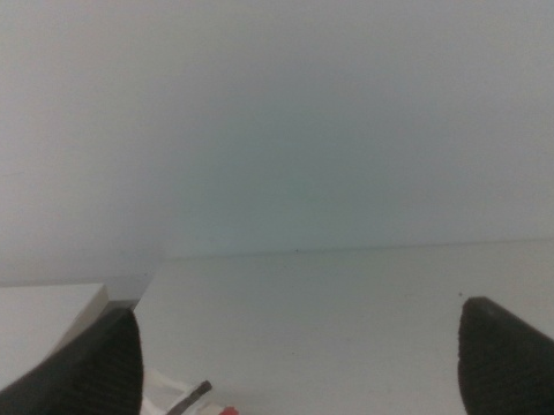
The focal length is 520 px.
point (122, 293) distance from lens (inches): 27.8
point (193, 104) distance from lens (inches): 24.0
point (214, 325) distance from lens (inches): 20.8
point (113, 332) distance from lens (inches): 4.1
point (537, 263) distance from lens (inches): 23.2
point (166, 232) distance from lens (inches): 26.5
